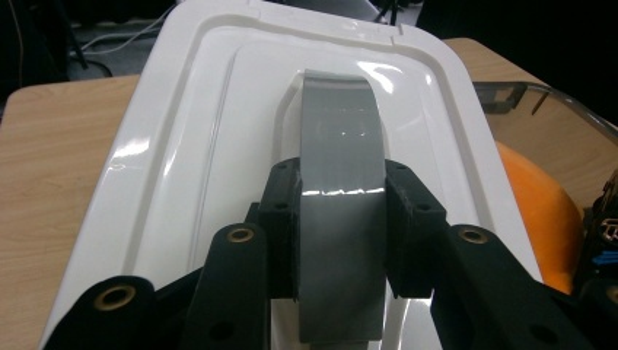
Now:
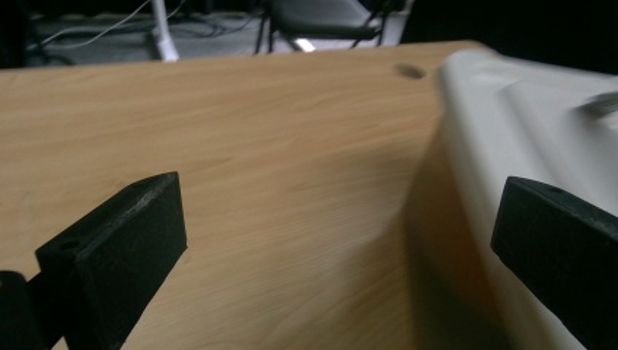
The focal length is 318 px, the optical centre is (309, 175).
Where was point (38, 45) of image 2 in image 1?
[77, 52]
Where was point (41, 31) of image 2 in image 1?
[79, 39]
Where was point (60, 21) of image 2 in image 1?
[95, 28]
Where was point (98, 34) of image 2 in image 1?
[128, 39]
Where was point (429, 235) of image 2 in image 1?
hidden
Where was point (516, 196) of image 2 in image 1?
on the gripper
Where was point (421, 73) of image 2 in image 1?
hidden
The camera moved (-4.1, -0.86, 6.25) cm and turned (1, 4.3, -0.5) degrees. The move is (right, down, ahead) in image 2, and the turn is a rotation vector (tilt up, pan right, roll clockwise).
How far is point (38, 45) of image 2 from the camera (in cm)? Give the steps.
In image 1: (77, 52)
Lens distortion: small
Corrected for the turn = (77, 52) rotated by (-1, -4.3, 0.5) degrees = (41, 49)
Parallax in y = 49 - 45 = 4 px, too small to triangulate
Depth: about 142.0 cm
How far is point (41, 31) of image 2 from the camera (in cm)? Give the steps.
In image 1: (79, 39)
Lens distortion: small
Corrected for the turn = (79, 39) rotated by (-1, -4.3, 0.5) degrees = (44, 35)
Parallax in y = 35 - 31 = 4 px, too small to triangulate
Depth: about 154.9 cm
